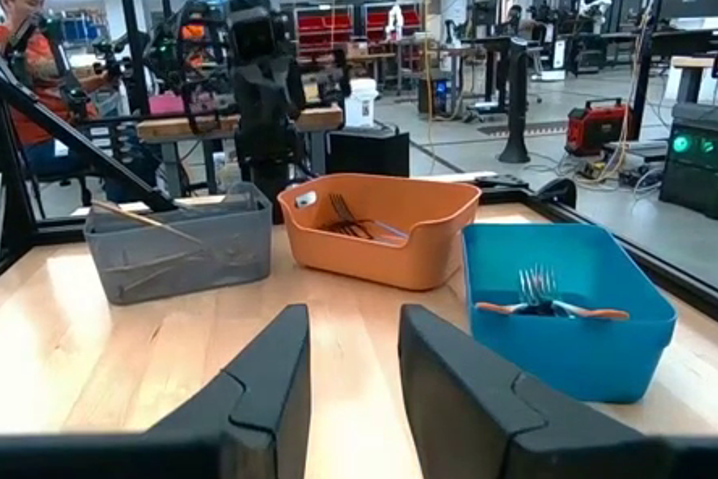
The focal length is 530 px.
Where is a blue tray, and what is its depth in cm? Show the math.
Location: (594, 356)
Edge pixels: (471, 313), (675, 313)
Apparent size = 675 − 471 = 204 px
Real size ≈ 12.7 cm
Depth = focal length × real size ÷ apparent size = 530 × 12.7 ÷ 204 = 33.0 cm
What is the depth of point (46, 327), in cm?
51.4
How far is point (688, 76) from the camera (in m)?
3.465
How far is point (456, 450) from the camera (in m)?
0.076
